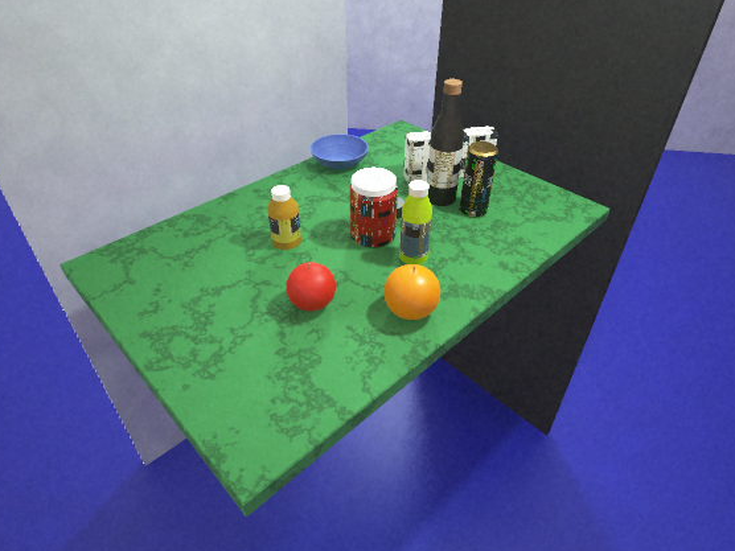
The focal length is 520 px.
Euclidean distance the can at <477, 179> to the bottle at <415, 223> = 0.18 m
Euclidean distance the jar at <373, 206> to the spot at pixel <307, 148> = 0.65 m
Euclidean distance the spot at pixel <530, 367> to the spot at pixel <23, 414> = 1.65 m
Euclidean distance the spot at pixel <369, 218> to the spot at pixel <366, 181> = 0.06 m
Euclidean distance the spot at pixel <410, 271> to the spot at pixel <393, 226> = 0.17 m
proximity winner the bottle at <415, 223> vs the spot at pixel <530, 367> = The bottle at <415, 223>
